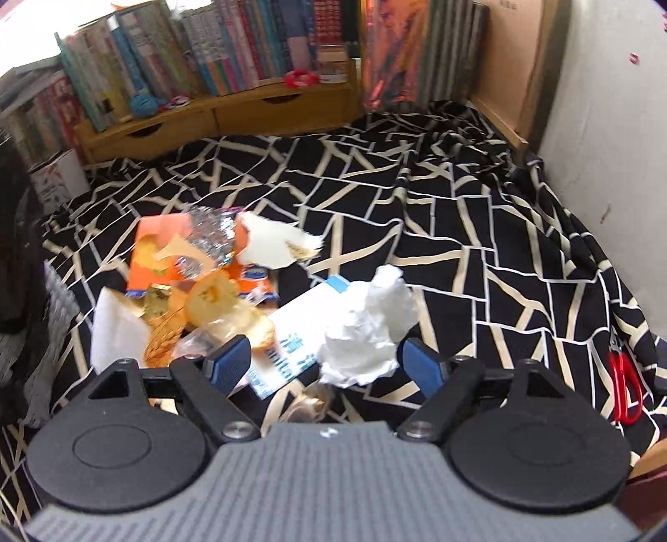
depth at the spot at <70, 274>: 0.300 metres
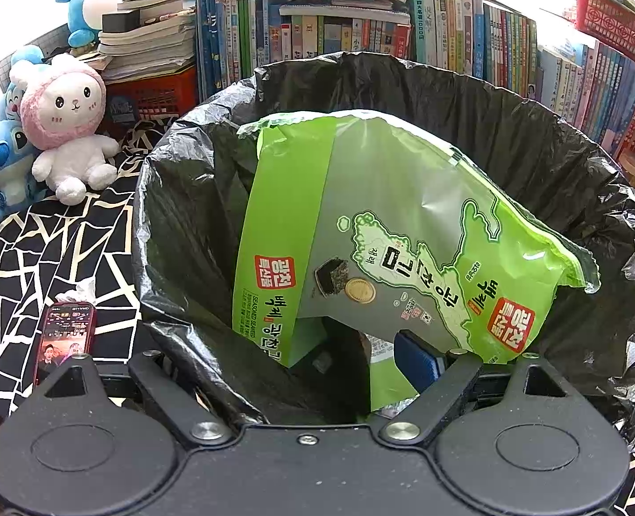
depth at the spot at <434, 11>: 0.393 metres
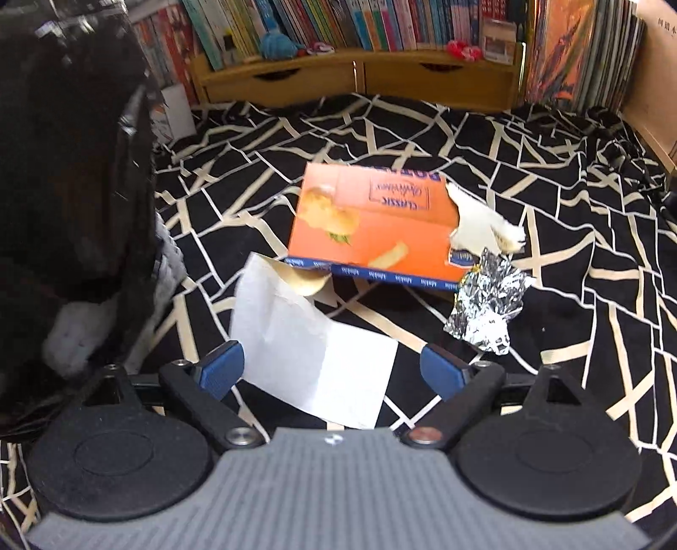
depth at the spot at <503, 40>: 0.309 metres
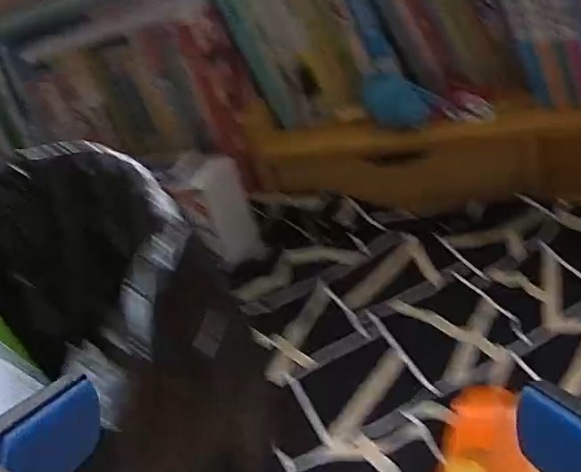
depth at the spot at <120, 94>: 0.648 metres
